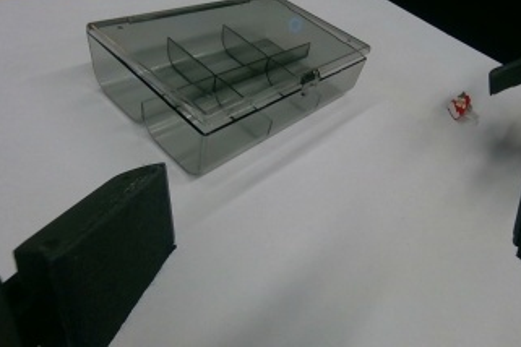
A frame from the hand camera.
<question>How wide is the box at (271, 67) from the gripper's point of view, in inches?</question>
<answer>About 8.0 inches</answer>
<question>At what distance from the camera does the box at (271, 67) appear, in inches?</question>
<answer>About 12.6 inches</answer>
